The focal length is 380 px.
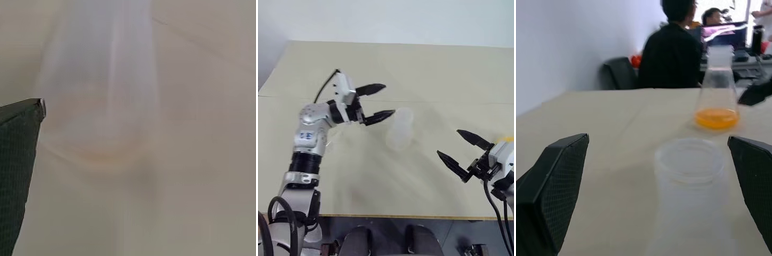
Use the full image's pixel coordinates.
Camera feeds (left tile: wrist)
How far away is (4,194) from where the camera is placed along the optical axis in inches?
3.10

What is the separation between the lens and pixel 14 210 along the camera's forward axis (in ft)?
0.276

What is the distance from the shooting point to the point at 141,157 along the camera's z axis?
23.9cm

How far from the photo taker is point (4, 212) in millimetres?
79

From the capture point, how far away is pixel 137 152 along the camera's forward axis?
242 mm

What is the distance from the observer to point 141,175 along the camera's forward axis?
0.230 meters
